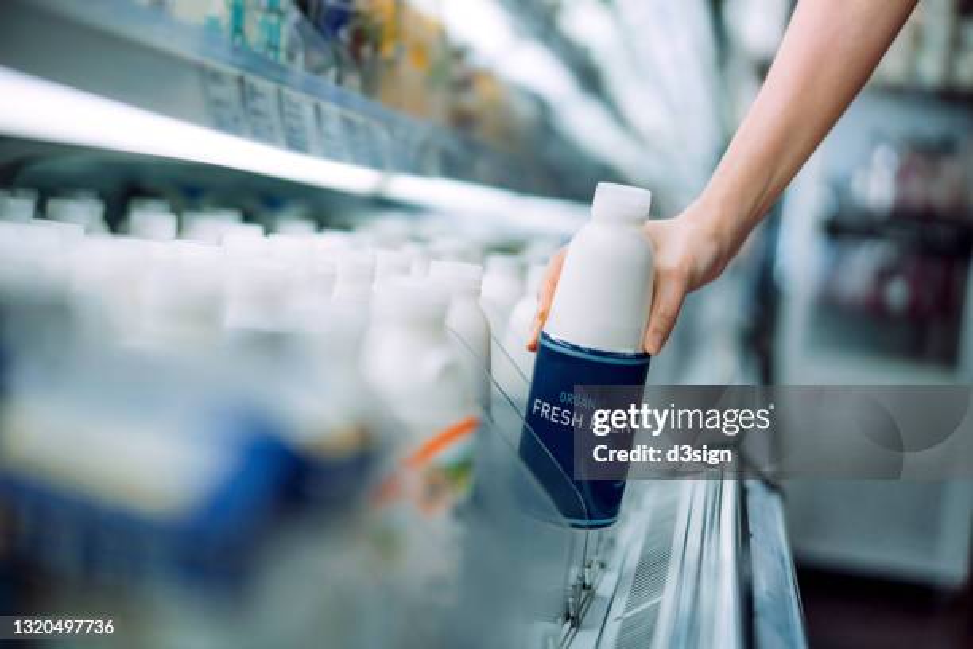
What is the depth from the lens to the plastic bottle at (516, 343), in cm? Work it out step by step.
Opposite edges: (541, 263), (512, 403)
Physical size across the line of sight ≈ 14.6 cm
Size in pixels = sqrt((541 - 512)^2 + (403 - 263)^2) = 143 px
Focal length ≈ 950 px
Depth = focal length * physical size / size in pixels = 950 * 14.6 / 143 = 97.0 cm
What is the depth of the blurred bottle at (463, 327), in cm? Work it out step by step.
Opposite edges: (434, 260), (484, 412)
Physical size across the line of sight ≈ 13.9 cm
Size in pixels = sqrt((484 - 434)^2 + (412 - 260)^2) = 160 px
Depth = focal length * physical size / size in pixels = 950 * 13.9 / 160 = 82.5 cm
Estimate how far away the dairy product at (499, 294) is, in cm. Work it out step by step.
Opposite edges: (506, 254), (495, 334)
Physical size across the line of sight ≈ 9.1 cm
Size in pixels = sqrt((506 - 495)^2 + (334 - 254)^2) = 81 px
Depth = focal length * physical size / size in pixels = 950 * 9.1 / 81 = 106.7 cm
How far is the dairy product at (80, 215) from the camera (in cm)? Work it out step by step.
Opposite edges: (45, 212), (104, 214)
Physical size across the line of sight ≈ 5.2 cm
Size in pixels = sqrt((104 - 45)^2 + (214 - 212)^2) = 59 px
Depth = focal length * physical size / size in pixels = 950 * 5.2 / 59 = 83.7 cm
